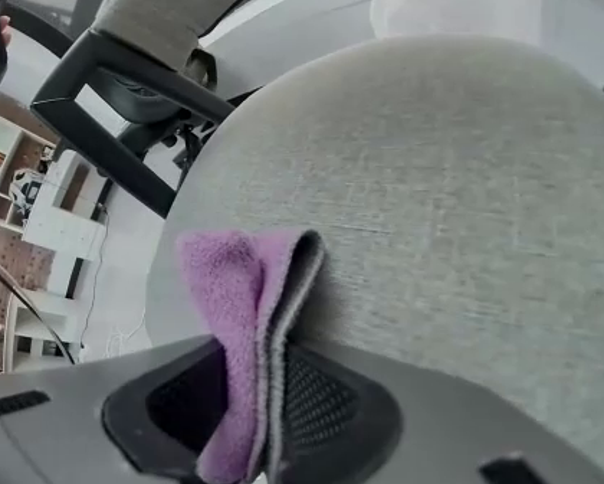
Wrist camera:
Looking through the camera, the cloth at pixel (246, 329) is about 9.3 cm away.
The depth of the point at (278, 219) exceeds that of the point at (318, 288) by 2.7 cm.
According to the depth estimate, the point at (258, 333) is 9.4 cm from the camera.
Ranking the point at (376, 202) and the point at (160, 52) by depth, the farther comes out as the point at (160, 52).
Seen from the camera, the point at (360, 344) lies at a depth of 9.8 cm.
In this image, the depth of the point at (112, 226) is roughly 156.4 cm.
